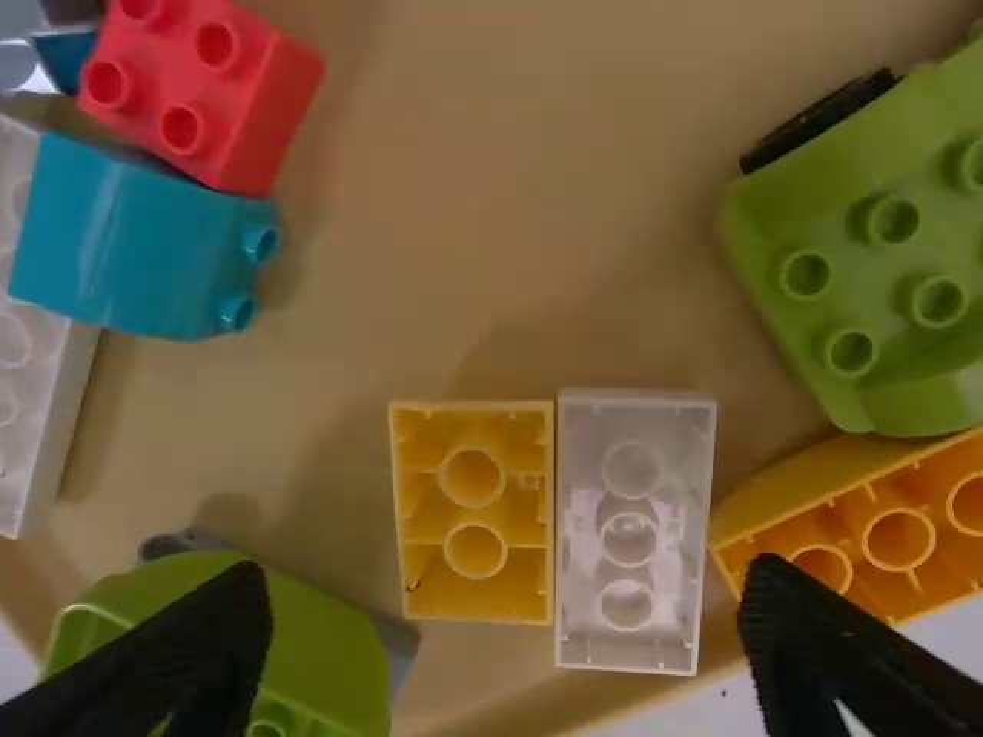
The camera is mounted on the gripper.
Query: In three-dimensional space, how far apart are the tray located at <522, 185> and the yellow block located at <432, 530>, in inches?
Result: 3.0 inches
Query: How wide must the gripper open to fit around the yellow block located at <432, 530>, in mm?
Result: 32 millimetres
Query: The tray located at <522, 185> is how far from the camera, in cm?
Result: 12.9 centimetres
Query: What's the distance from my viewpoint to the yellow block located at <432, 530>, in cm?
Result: 12.7 centimetres
